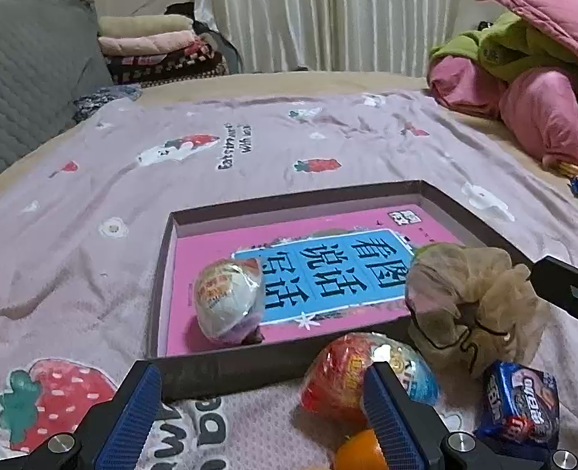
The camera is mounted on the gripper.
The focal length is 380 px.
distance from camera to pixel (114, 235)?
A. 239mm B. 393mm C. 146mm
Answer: B
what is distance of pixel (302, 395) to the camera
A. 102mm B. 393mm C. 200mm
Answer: C
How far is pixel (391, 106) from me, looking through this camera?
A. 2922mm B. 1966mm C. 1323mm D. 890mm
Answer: D
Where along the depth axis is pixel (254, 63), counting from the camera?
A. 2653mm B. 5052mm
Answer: A
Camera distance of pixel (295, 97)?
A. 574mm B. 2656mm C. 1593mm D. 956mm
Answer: D
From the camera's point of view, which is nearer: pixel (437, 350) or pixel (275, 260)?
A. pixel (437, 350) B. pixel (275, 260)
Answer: A
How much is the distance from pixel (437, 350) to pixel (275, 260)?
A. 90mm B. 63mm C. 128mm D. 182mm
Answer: D
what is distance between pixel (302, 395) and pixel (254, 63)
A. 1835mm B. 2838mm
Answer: B
